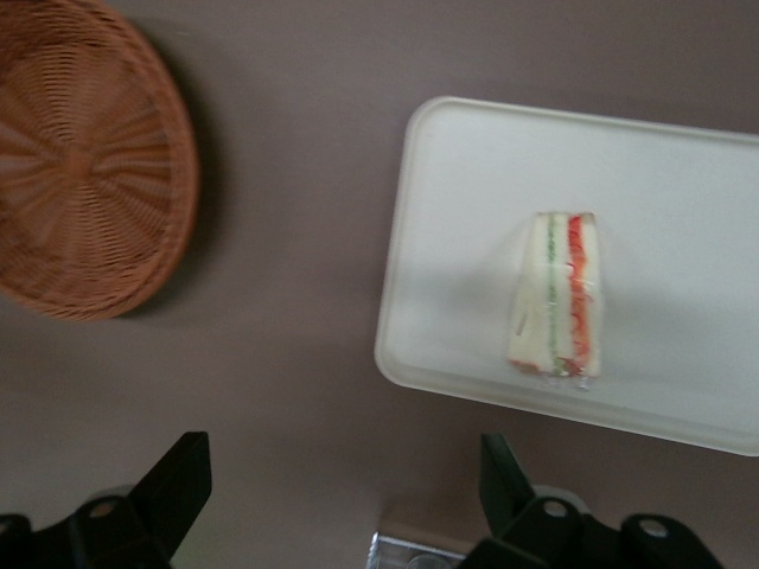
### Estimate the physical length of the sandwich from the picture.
Approximately 14.8 cm

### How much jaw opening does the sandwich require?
Approximately 7.0 cm

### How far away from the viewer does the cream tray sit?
Approximately 37.2 cm

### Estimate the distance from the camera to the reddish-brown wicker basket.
Approximately 44.2 cm

